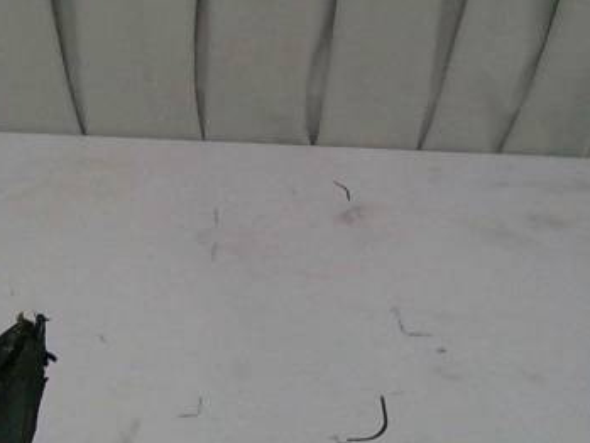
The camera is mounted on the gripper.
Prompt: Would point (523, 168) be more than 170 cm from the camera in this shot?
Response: no

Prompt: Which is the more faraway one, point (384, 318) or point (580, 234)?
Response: Point (580, 234) is further away.

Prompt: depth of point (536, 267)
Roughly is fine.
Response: Somewhere near 56 cm.

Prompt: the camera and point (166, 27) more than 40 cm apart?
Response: yes

